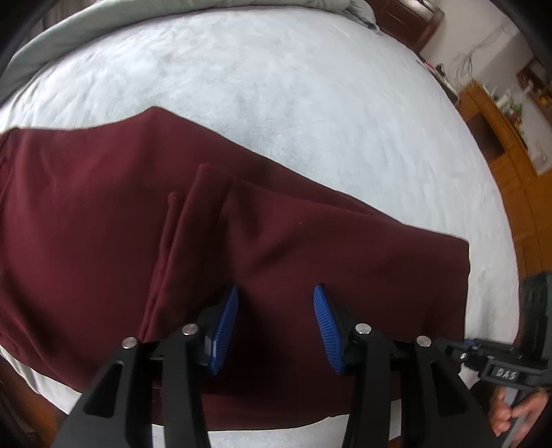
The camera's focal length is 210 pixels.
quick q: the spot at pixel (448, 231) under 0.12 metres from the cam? no
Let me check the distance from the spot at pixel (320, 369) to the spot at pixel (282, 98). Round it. Estimated: 0.26 metres.
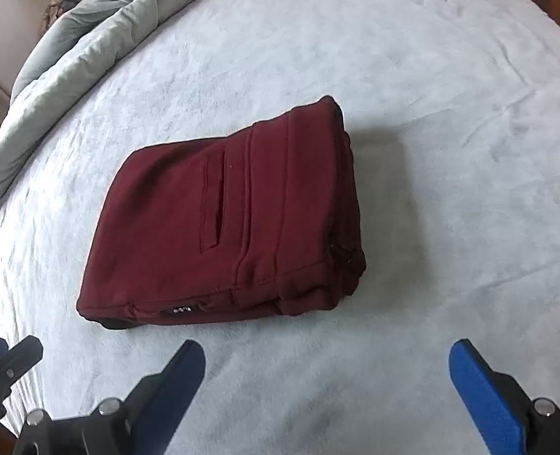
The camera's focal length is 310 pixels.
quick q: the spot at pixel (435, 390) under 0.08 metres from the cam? no
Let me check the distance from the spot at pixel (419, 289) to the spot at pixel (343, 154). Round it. Estimated: 0.14 metres.
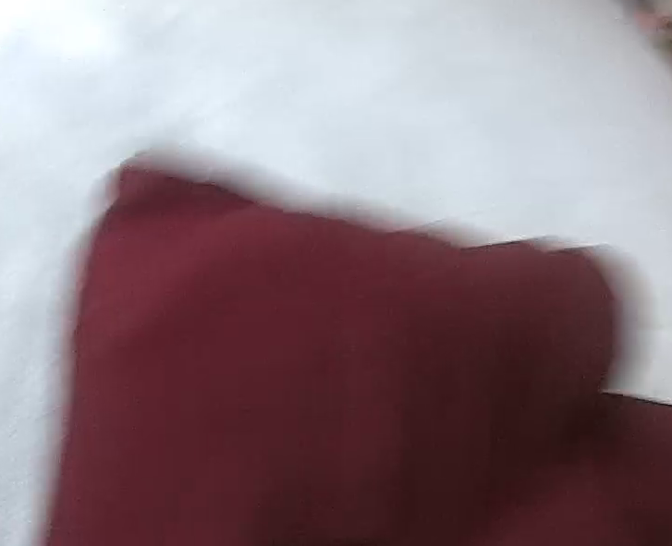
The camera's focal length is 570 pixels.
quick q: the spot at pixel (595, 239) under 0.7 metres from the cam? yes
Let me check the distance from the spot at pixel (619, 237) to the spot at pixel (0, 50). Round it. Estimated: 0.45 metres.
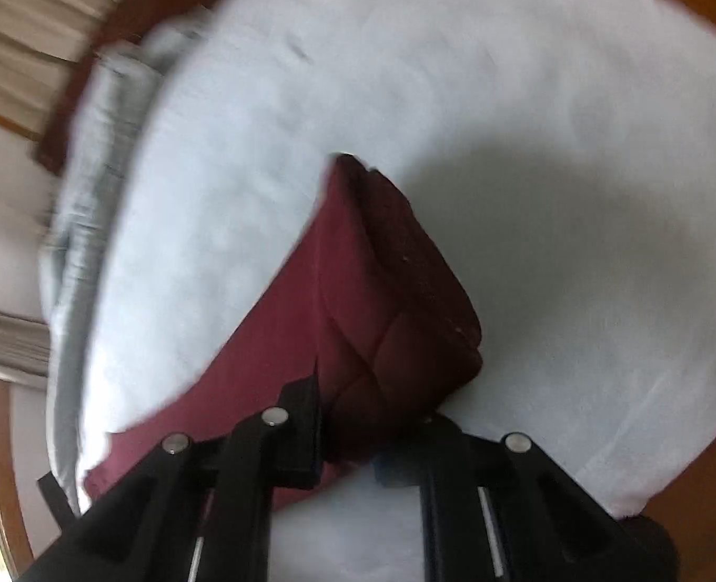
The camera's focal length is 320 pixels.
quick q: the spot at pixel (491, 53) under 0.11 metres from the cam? no
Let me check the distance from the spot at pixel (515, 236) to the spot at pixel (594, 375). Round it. Estimated: 0.09 metres.
